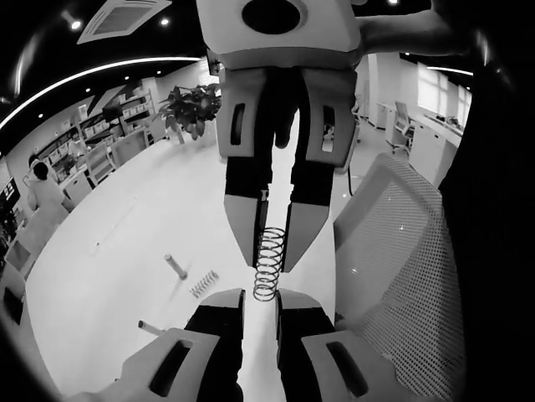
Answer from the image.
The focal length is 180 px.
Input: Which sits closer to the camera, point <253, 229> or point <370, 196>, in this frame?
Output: point <253, 229>
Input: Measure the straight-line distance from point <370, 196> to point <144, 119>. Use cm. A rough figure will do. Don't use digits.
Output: six hundred seventy-two centimetres
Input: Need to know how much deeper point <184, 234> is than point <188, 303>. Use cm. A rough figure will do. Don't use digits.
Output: twelve centimetres
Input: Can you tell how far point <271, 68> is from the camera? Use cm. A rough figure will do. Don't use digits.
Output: eight centimetres
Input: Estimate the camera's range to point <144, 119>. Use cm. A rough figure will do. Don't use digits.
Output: four hundred forty-six centimetres
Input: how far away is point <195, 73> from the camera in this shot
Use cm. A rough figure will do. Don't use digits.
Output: four hundred fifty-seven centimetres
